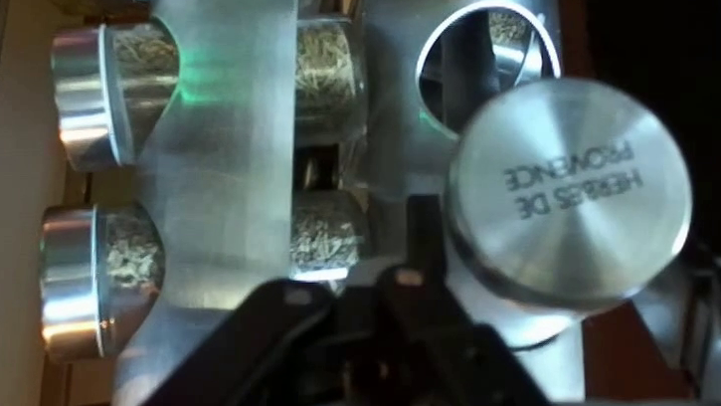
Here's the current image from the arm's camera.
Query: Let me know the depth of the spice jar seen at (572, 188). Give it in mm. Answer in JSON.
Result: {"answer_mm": 126}
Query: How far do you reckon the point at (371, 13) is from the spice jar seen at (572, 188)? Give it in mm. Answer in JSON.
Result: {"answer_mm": 108}
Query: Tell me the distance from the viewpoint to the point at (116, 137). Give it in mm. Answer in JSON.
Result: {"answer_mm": 201}
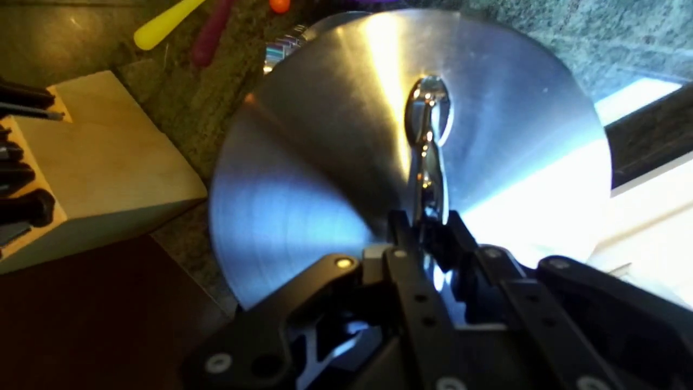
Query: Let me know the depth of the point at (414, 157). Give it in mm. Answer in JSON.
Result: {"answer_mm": 163}
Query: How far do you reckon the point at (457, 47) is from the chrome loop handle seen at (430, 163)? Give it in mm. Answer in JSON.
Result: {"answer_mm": 51}
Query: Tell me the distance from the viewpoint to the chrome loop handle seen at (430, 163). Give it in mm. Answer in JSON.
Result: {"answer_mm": 158}
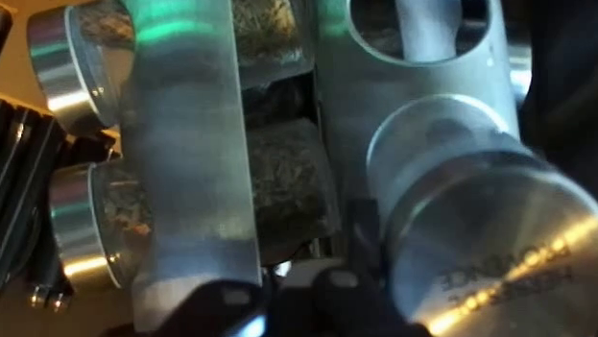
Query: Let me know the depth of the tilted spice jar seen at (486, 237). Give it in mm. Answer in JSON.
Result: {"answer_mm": 135}
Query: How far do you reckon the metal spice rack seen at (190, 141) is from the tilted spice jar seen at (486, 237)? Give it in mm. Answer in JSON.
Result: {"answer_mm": 79}
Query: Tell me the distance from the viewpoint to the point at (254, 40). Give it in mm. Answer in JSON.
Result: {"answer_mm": 194}
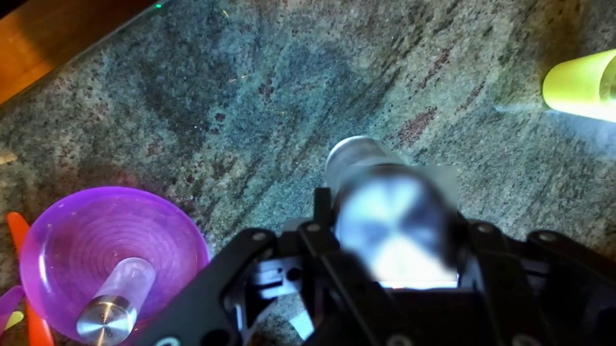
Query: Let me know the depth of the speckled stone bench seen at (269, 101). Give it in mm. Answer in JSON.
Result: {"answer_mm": 380}
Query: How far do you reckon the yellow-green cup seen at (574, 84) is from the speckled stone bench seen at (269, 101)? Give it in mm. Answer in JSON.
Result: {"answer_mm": 331}
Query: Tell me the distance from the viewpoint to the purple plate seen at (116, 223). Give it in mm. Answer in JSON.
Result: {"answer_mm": 377}
